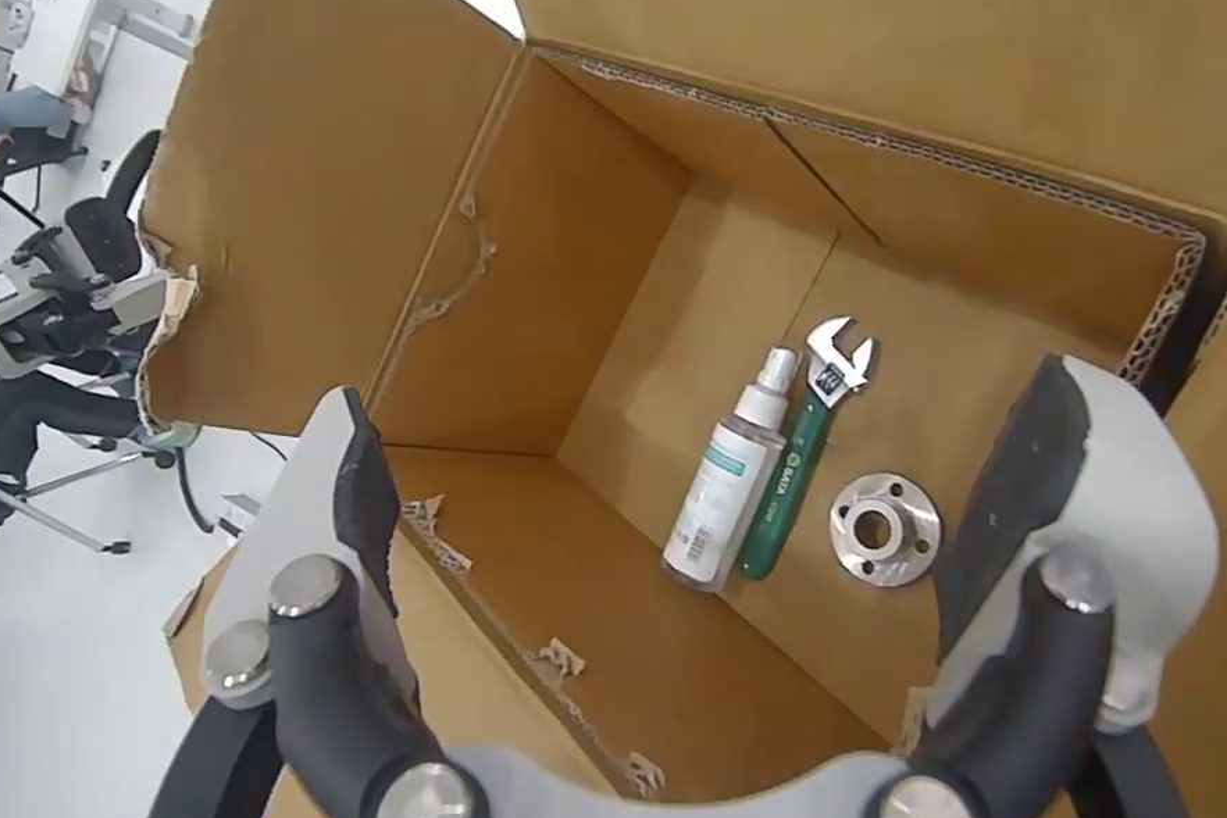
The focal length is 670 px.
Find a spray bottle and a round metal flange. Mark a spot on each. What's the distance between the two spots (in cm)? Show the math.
Spray bottle: at (744, 450), depth ≈ 35.5 cm
Round metal flange: at (885, 527), depth ≈ 33.8 cm
Gap across the image ≈ 8.1 cm
Depth gap = 35.5 - 33.8 = 1.7 cm
Straight-line distance = sqrt(gap across the image^2 + depth gap^2) = sqrt(8.1^2 + 1.7^2) = 8.3 cm
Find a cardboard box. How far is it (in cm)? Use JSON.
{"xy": [941, 2], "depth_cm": 16.7}
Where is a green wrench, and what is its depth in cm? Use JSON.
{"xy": [835, 374], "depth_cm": 36.4}
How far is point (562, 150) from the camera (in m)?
0.362
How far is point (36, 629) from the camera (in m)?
2.398
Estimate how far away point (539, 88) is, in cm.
33.8
